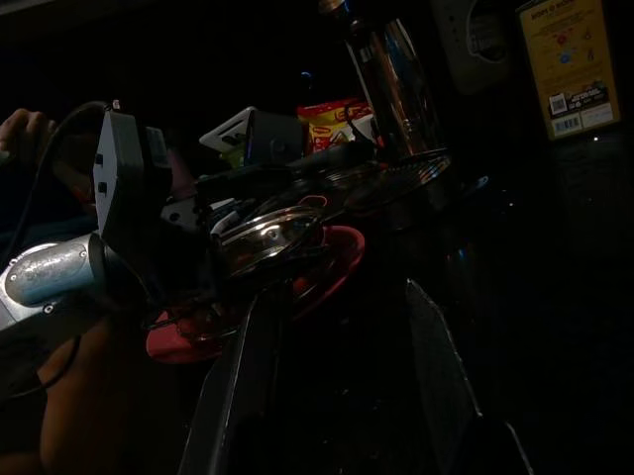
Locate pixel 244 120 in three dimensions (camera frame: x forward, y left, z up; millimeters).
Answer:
(1027, 183, 285)

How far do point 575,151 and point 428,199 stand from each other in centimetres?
16.0

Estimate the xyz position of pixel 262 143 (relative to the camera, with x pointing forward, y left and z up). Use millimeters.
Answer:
(784, 104, 171)

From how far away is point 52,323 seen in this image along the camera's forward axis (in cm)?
24.5

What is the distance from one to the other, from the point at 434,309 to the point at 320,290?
224 millimetres

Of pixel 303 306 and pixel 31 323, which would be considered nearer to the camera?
pixel 31 323

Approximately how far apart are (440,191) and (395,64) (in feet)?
0.450

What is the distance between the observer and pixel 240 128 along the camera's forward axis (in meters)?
1.046

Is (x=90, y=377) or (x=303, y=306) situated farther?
(x=90, y=377)

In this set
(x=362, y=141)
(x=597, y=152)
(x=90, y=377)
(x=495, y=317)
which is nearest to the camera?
(x=495, y=317)

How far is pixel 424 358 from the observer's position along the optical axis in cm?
8.7

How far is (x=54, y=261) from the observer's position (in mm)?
245

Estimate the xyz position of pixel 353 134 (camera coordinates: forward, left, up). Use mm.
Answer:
(714, -67, 174)

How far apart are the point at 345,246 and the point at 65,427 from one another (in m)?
0.447

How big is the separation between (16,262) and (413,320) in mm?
262

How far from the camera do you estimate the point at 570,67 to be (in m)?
0.403

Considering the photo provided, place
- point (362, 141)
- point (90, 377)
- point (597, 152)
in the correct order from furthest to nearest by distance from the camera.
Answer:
point (362, 141) → point (90, 377) → point (597, 152)

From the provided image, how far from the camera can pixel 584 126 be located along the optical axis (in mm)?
419

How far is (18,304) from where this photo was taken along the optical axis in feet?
0.778

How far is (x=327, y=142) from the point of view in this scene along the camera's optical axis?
0.793 metres

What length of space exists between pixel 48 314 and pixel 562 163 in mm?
436

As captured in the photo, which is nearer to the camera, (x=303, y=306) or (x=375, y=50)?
(x=303, y=306)

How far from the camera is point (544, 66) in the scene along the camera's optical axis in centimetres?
41.1
